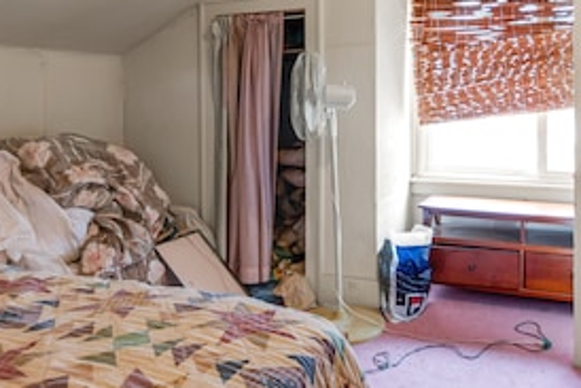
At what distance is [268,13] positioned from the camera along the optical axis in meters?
3.36

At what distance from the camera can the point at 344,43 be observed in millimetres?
3206

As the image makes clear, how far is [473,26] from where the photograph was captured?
351 cm

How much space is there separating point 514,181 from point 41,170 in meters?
2.84

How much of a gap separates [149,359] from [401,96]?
2704mm

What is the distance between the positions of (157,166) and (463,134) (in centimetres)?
212

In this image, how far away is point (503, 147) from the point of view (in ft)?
12.2

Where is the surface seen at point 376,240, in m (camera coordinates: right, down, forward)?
(0.52, 0.26, 3.34)

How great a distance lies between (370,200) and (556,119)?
1.40 metres

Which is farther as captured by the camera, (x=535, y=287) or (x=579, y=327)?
(x=535, y=287)

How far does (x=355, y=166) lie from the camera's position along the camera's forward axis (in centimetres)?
330

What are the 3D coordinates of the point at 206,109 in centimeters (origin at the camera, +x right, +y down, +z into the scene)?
(-53, -57, 367)

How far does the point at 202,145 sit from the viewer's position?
3.72m

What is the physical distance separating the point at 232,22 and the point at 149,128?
0.98 meters

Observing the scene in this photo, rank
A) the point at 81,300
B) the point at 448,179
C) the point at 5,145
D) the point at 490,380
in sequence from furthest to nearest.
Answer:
the point at 448,179 > the point at 5,145 > the point at 490,380 > the point at 81,300

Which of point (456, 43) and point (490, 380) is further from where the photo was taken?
point (456, 43)

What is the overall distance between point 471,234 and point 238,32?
76.6 inches

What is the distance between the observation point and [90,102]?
3.82 m

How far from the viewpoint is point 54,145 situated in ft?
10.3

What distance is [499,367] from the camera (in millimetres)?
2670

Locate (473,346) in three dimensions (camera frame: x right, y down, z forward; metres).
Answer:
(0.94, 0.75, 2.90)

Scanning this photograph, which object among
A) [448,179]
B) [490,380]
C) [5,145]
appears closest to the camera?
[490,380]
